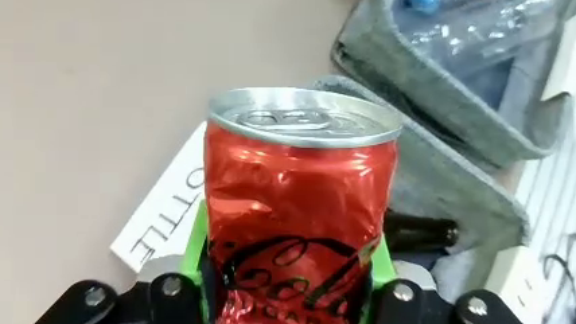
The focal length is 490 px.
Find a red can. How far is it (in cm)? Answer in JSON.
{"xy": [299, 160], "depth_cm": 11.4}
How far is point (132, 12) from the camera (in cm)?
44.7
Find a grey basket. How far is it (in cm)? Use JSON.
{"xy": [386, 50], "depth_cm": 40.6}
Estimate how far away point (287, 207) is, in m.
0.12
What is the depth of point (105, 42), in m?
0.43
